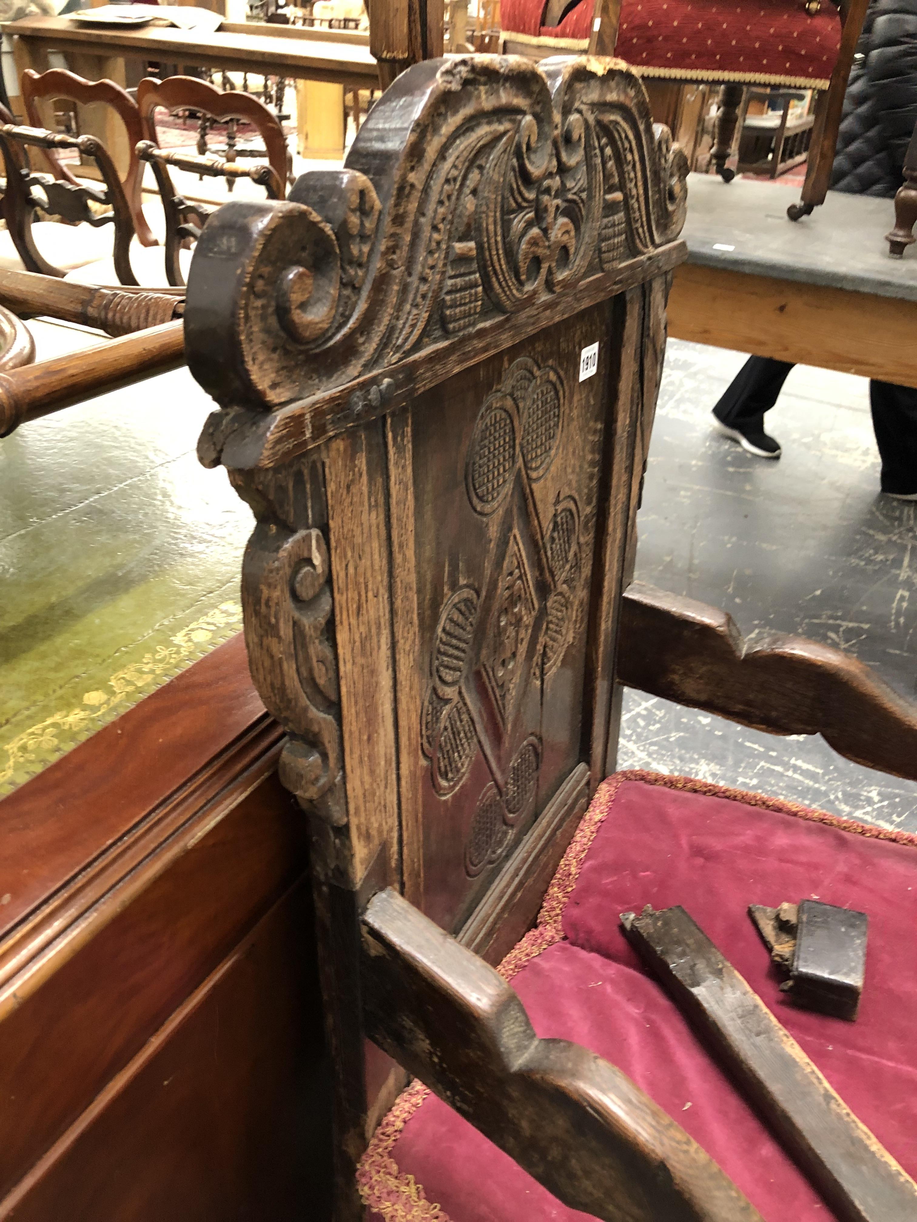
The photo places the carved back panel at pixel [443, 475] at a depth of 86 centimetres.
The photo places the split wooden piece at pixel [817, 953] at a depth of 106 centimetres.
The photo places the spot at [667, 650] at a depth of 123 centimetres.
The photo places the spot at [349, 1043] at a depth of 95 centimetres.
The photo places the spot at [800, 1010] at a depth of 107 centimetres.
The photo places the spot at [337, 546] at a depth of 76 centimetres.
